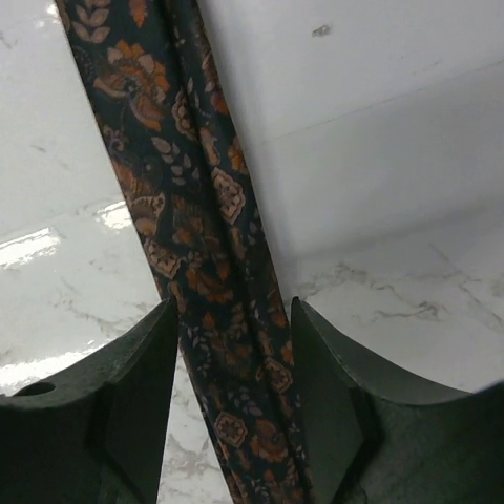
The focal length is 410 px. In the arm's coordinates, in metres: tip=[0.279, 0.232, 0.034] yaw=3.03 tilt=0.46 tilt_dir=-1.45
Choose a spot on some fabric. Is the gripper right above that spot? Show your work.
Fabric: pixel (142, 51)
Going straight down, the gripper lands at: (239, 287)
Gap right in the image: about -0.030 m
Gap up in the image: about 0.085 m
Image right, in the arm's axes = (cos(yaw), sin(yaw)) = (cos(3.03), sin(3.03)) = (-0.994, 0.111)
Image up, in the arm's axes = (-sin(yaw), cos(yaw)) = (-0.111, -0.994)
Move = gap right * image right + gap up * image up = -0.030 * (-0.994, 0.111) + 0.085 * (-0.111, -0.994) = (0.020, -0.088) m
New position = tip + move = (0.279, 0.232) + (0.020, -0.088) = (0.299, 0.144) m
Length of the move = sqrt(0.020^2 + (-0.088)^2) = 0.090 m
Lined up (within 0.02 m)? 0.090 >= 0.02, so no
